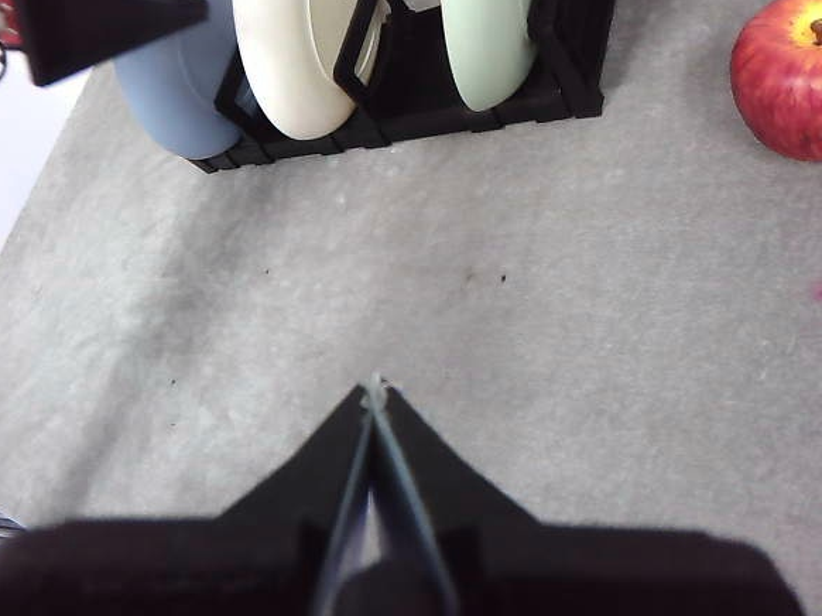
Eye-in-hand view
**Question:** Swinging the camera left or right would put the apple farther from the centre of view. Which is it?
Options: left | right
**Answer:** left

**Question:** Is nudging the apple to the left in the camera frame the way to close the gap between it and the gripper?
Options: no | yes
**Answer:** yes

